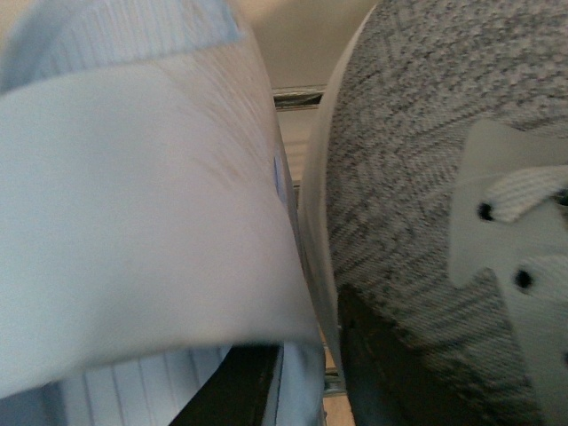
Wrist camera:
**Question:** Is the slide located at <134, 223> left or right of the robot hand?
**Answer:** left

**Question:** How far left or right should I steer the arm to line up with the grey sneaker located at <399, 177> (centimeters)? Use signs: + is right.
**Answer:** 2

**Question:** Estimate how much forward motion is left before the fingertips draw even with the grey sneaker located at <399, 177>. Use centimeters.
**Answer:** 1

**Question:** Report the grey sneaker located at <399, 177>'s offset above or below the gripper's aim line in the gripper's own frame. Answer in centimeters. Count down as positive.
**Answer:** -3

